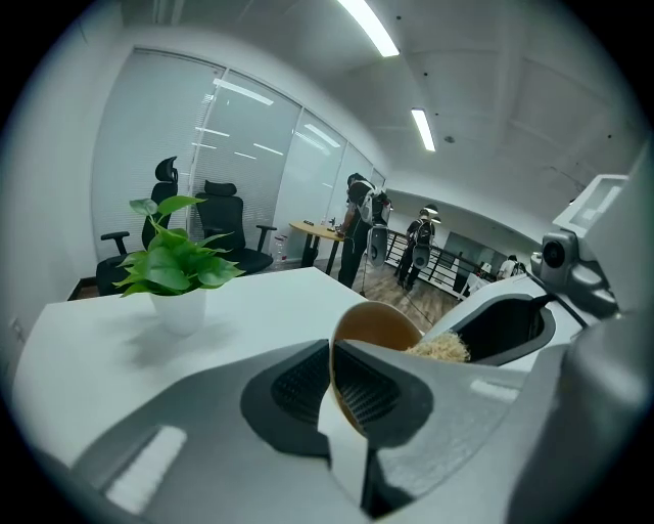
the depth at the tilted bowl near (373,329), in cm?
about 14.5 cm

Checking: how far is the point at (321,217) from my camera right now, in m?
about 2.573 m

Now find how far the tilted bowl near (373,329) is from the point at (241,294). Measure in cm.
about 34.3 cm

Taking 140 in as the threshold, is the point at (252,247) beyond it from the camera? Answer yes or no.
no

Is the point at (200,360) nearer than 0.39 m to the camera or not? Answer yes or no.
yes

